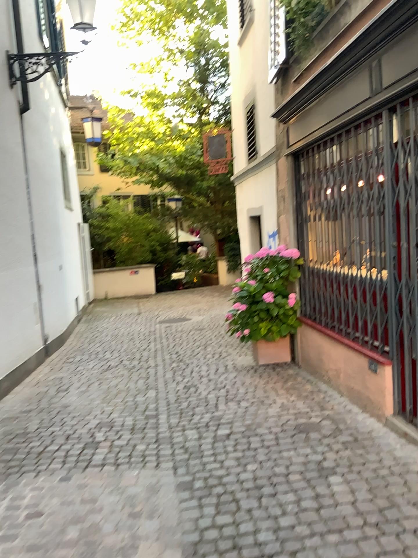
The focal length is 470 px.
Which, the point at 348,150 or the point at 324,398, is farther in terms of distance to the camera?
the point at 324,398

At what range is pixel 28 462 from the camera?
3133 millimetres

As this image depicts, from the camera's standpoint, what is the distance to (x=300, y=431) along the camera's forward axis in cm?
332

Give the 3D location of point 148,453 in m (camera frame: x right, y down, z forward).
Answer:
(-0.41, 1.23, 3.18)

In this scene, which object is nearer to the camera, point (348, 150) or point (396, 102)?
point (396, 102)

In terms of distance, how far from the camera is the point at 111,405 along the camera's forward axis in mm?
4207

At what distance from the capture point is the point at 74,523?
2365 millimetres

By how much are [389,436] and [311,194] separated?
2.26m

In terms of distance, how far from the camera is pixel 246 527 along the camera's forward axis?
225cm

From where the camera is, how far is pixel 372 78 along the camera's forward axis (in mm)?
3006

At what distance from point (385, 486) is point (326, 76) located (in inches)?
110

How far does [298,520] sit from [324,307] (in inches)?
91.6

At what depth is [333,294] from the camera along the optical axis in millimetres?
4082

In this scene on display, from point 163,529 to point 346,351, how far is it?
7.04 ft

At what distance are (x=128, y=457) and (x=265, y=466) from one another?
929 millimetres

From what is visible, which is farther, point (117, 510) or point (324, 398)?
point (324, 398)

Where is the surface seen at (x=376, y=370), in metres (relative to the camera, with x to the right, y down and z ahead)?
(1.20, 0.69, 3.30)

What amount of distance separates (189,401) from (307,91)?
288cm

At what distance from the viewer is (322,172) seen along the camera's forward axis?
4066mm

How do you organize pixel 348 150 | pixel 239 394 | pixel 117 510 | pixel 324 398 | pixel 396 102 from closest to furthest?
pixel 117 510
pixel 396 102
pixel 348 150
pixel 324 398
pixel 239 394

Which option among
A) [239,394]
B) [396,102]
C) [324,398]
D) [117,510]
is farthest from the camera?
[239,394]

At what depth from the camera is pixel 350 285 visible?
3713 mm

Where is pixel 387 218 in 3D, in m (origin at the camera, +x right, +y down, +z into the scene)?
(1.18, -0.36, 3.06)
